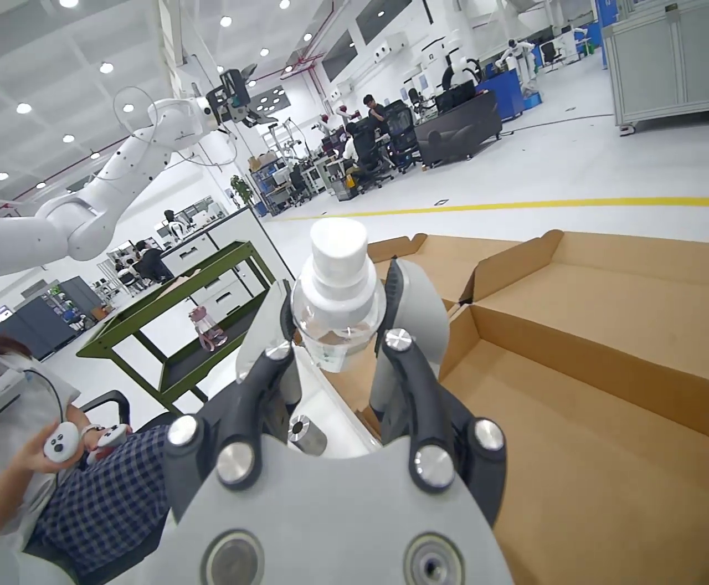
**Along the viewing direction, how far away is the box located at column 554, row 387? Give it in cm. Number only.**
28.2

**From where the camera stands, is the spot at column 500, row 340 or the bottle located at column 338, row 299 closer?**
bottle located at column 338, row 299

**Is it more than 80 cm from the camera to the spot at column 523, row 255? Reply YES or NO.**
NO.

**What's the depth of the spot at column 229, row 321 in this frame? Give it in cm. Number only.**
143.4

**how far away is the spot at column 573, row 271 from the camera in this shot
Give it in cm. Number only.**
38.0

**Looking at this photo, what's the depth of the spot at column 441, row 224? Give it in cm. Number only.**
218.4

